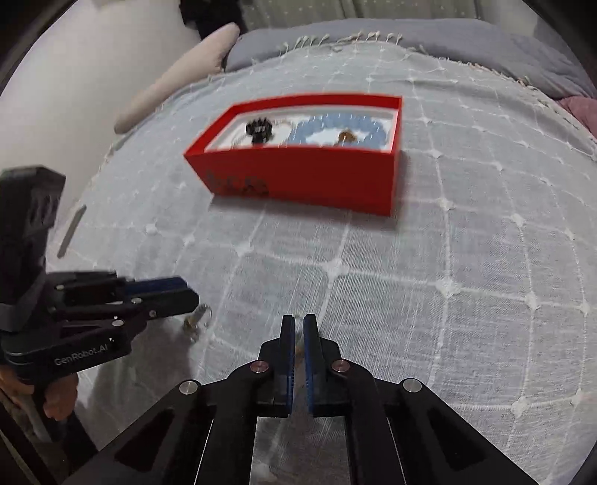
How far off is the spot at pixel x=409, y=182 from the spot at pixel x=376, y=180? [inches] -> 2.3
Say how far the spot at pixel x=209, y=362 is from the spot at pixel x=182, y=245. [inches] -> 4.6
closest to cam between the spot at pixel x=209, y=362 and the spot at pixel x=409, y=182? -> spot at pixel x=209, y=362
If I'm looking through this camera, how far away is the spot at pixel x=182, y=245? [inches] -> 7.9
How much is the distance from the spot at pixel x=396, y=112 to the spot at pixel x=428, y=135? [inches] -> 2.8
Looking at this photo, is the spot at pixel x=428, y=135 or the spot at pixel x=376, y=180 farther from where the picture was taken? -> spot at pixel x=428, y=135
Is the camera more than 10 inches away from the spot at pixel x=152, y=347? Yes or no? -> no
